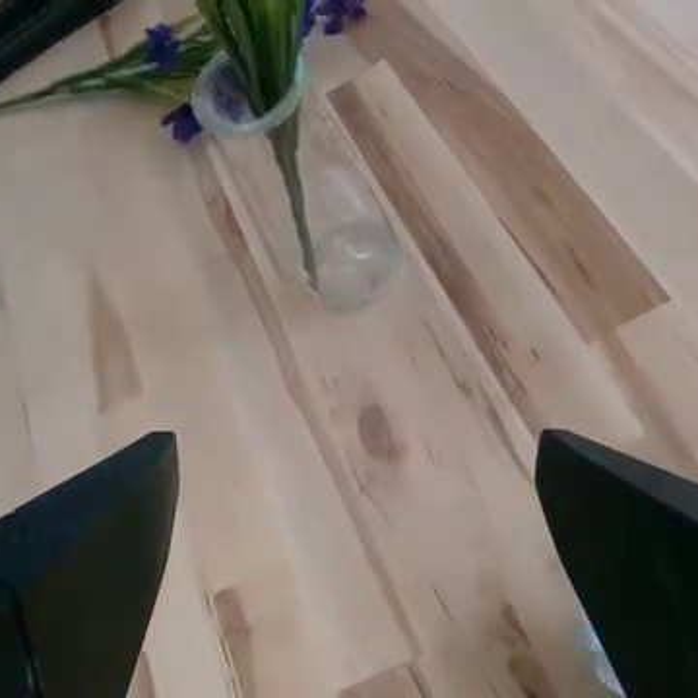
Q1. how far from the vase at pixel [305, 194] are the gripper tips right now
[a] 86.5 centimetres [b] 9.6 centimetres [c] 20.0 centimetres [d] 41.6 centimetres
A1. c

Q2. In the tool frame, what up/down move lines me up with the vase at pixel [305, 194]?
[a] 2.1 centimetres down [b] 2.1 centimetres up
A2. b

